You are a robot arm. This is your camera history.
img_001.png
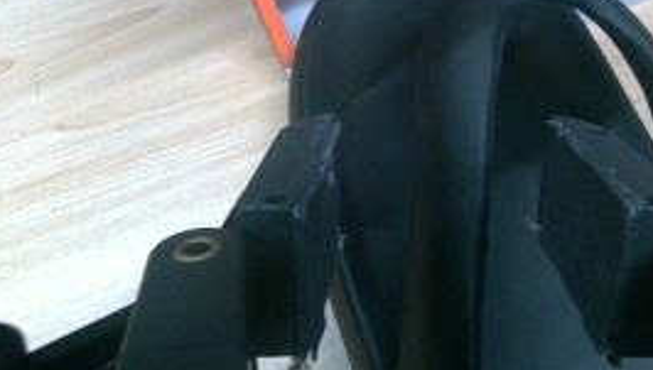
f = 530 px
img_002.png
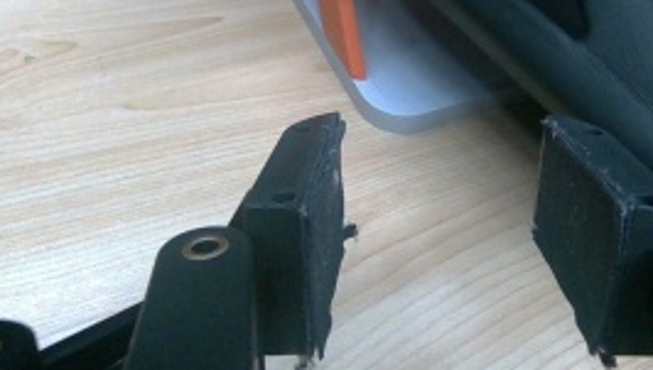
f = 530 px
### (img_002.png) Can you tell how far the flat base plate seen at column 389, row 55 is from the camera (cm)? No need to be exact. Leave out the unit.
26

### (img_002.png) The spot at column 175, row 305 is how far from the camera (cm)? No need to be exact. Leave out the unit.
6

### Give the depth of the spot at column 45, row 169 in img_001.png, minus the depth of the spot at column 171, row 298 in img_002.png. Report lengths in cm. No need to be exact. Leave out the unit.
17

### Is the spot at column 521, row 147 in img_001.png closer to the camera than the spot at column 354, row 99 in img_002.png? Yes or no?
Yes

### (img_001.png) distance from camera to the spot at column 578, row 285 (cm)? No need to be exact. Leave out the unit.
9

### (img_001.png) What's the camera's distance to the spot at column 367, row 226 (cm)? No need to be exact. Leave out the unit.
17

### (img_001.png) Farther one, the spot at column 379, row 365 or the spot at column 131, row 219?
spot at column 131, row 219

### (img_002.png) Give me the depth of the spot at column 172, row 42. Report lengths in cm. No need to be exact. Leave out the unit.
28

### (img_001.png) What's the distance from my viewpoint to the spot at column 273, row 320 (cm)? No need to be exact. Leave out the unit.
8

